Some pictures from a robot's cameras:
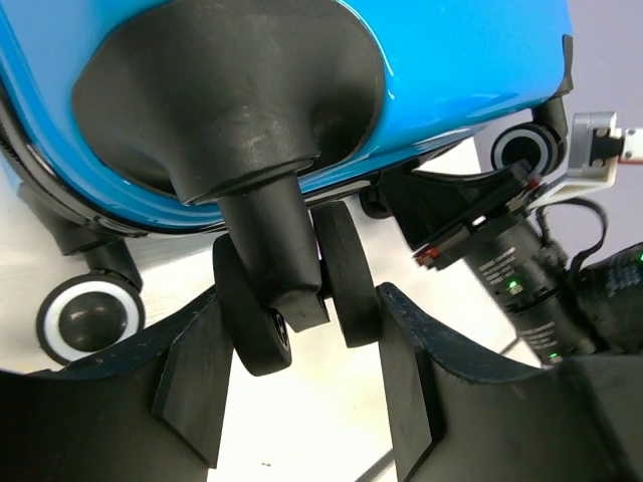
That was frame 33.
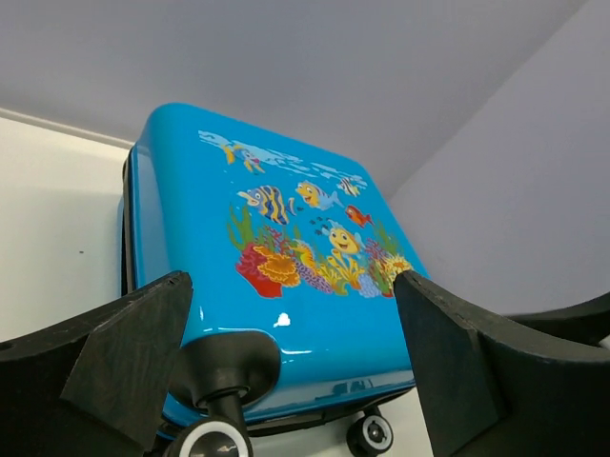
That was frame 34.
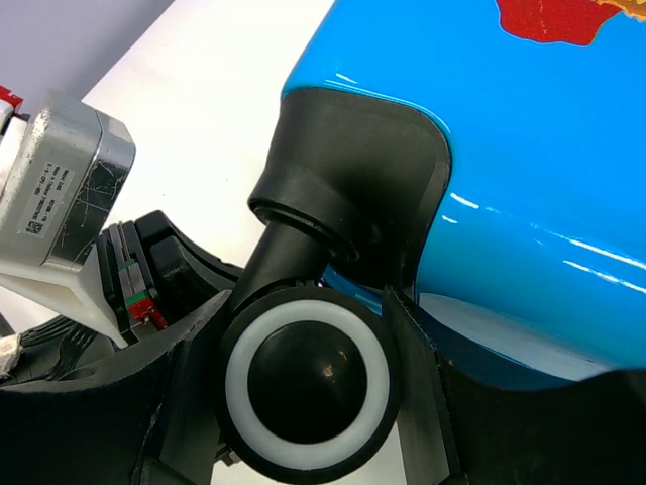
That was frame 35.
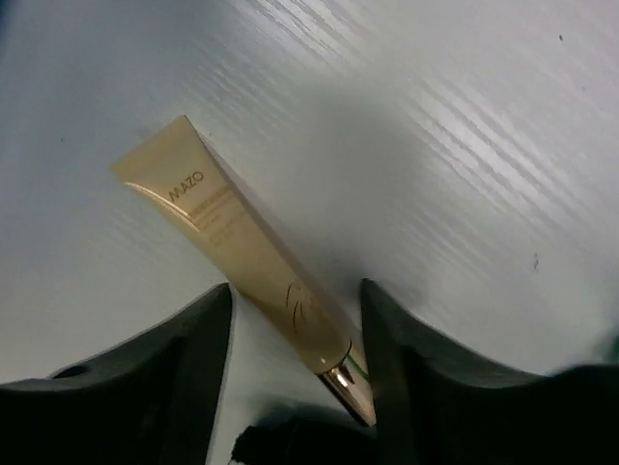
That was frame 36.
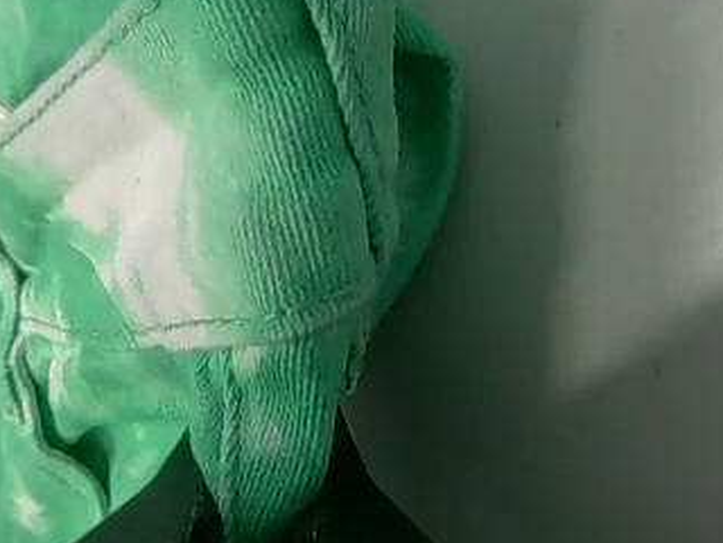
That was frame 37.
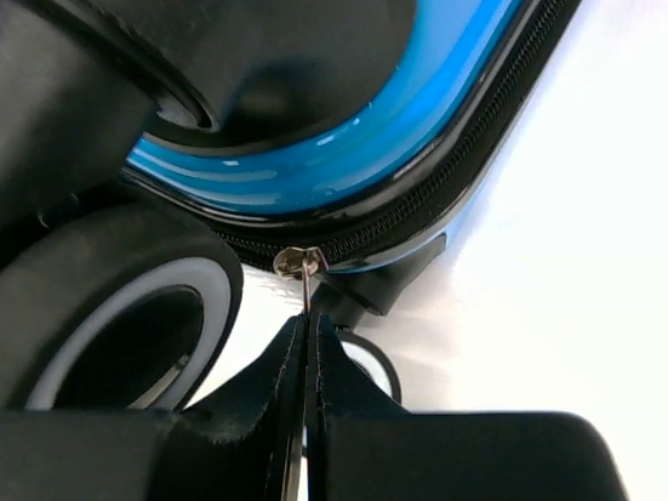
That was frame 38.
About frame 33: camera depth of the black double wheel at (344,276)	0.12 m
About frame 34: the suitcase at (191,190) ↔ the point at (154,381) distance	0.28 m
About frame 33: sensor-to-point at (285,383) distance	0.35 m
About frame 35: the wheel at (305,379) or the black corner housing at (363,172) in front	the wheel
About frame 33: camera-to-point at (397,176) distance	0.31 m
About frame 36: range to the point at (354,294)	0.16 m
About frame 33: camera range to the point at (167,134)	0.09 m
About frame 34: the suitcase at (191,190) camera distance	0.37 m
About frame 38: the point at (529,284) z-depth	0.23 m
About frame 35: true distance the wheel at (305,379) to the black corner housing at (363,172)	0.06 m
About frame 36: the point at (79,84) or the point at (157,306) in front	the point at (79,84)
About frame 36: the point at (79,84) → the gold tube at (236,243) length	0.08 m
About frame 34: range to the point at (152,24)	0.59 m
